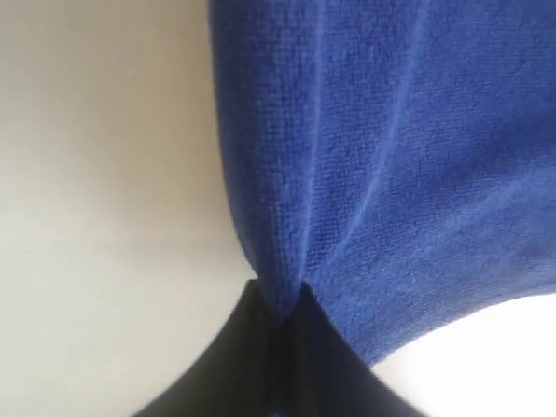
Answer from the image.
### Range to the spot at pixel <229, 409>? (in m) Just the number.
0.066

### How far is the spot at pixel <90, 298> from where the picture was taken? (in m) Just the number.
0.152

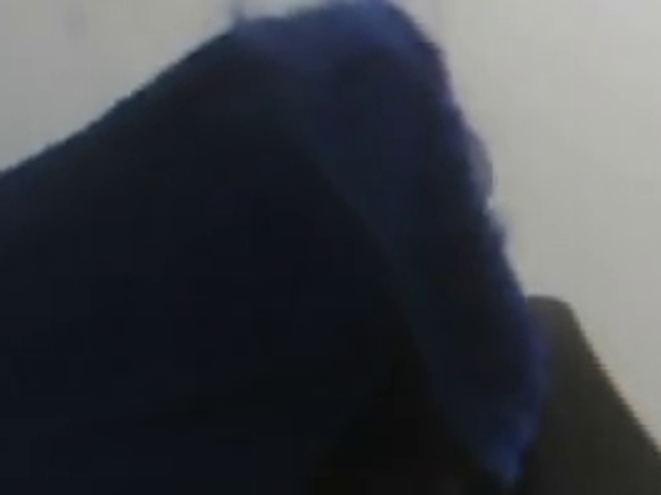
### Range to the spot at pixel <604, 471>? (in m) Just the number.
0.087

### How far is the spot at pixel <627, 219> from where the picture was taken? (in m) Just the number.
0.305

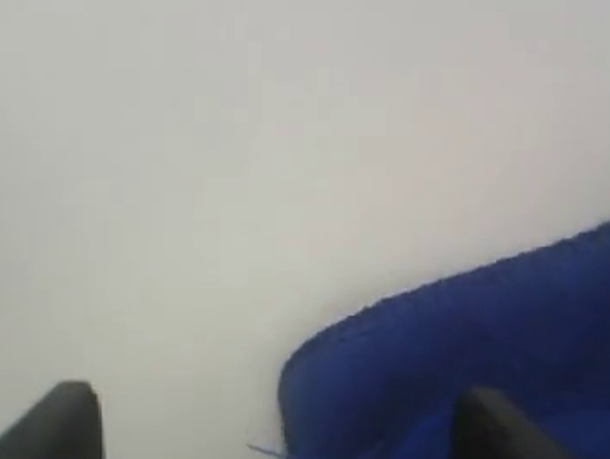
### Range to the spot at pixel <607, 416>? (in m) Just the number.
0.182

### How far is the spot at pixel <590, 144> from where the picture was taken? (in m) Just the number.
0.200

